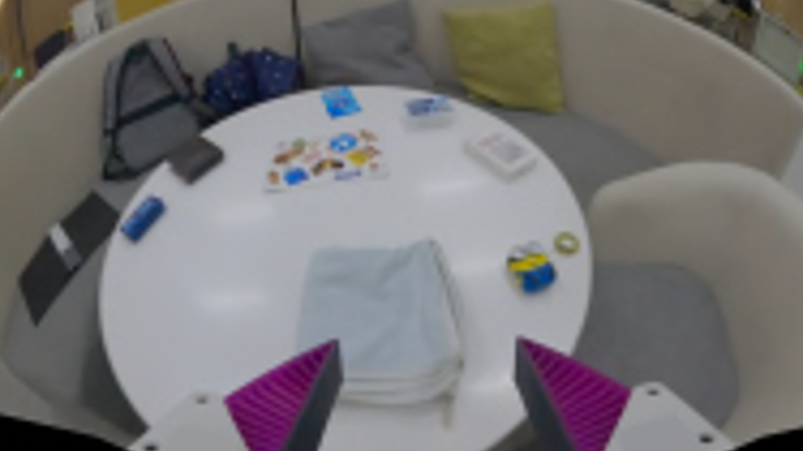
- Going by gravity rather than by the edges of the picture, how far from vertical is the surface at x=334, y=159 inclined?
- 88°.
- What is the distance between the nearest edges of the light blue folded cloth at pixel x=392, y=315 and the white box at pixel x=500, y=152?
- 194 millimetres.
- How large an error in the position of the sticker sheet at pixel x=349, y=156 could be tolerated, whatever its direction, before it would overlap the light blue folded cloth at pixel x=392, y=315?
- 155 millimetres.
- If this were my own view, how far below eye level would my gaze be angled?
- 48°.
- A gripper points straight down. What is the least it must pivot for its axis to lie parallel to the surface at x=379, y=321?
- 88°.
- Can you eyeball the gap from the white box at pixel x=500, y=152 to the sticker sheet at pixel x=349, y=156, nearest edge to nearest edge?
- 138 millimetres.
